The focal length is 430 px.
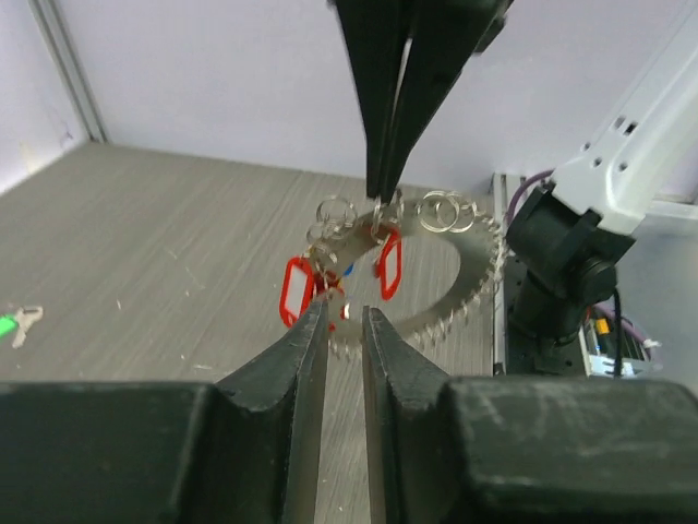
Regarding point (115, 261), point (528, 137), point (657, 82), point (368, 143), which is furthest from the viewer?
point (528, 137)

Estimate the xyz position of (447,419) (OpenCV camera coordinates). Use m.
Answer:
(0.009, 0.014, 0.038)

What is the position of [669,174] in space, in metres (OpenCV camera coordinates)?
(0.233, -0.065, 0.308)

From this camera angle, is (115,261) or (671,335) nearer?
(671,335)

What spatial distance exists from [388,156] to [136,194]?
54.6 cm

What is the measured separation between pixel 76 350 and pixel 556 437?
0.48m

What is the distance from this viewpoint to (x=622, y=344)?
42.0 centimetres

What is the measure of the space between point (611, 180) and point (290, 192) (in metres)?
0.43

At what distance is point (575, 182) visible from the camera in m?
0.33

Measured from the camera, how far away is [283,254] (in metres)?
0.53

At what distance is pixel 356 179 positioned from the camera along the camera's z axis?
665 millimetres

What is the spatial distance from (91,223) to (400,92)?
547mm

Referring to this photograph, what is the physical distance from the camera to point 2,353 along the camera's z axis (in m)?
0.41

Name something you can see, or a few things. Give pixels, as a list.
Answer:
- keyring (444, 227)

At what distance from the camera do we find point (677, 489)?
0.03 metres

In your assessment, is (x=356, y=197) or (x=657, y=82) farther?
(x=356, y=197)

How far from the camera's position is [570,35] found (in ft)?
1.77

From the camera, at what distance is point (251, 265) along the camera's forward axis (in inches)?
20.11
